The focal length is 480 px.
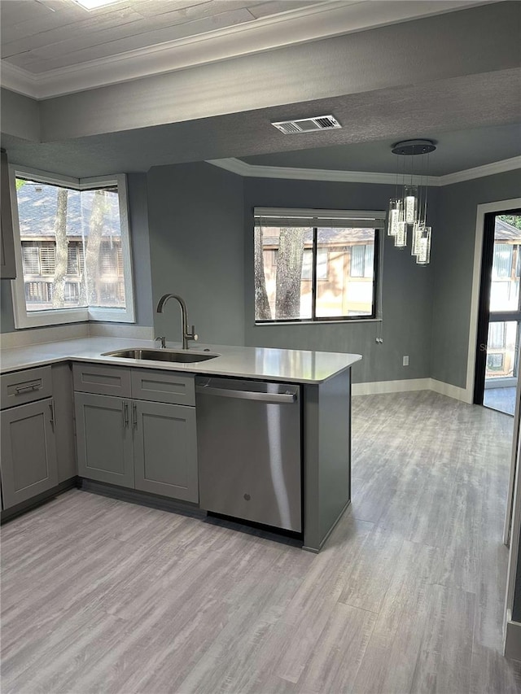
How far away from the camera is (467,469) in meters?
3.52

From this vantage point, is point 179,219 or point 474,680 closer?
point 474,680

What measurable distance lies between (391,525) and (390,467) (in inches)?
33.9

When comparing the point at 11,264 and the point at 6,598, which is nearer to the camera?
the point at 6,598

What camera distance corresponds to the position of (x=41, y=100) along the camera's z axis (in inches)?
112

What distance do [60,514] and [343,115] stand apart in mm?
2717

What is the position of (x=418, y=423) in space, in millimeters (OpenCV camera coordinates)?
(1537, 743, 4625)

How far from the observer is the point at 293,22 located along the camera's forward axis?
6.73 feet

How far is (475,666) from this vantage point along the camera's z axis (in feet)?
5.69

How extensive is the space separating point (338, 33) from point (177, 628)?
2.55 meters

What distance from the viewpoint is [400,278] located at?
5656 mm

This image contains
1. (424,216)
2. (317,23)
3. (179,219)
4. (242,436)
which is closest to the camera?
(317,23)

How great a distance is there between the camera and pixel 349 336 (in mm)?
5602

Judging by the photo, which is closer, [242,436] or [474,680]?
[474,680]

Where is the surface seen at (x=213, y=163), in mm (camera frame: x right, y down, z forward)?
(-441, -1724, 4484)

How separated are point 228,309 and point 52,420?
222 centimetres

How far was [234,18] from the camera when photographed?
206cm

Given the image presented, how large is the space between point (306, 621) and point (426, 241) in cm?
315

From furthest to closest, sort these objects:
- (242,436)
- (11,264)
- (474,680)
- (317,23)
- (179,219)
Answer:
1. (179,219)
2. (11,264)
3. (242,436)
4. (317,23)
5. (474,680)

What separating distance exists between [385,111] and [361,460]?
8.06ft

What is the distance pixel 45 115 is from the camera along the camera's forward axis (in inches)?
113

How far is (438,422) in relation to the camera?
15.2 ft

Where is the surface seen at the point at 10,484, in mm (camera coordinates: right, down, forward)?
(-1428, 785, 2717)
